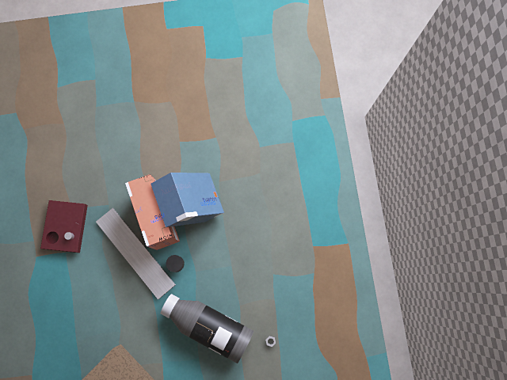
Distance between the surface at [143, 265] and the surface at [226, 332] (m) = 0.155 metres
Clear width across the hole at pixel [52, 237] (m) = 0.018 metres
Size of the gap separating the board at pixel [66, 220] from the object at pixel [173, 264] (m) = 0.128 metres
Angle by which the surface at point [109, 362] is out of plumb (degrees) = 90 deg
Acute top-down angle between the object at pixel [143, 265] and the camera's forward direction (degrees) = 41 deg
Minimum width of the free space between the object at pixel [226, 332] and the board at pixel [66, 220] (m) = 0.148 metres
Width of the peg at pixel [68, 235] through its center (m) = 0.010 metres
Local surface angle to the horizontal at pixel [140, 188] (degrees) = 0 deg
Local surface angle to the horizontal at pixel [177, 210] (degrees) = 30 deg
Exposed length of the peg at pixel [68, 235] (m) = 0.010 metres
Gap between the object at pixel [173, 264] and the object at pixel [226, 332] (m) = 0.030 metres
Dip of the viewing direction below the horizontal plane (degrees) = 80 deg
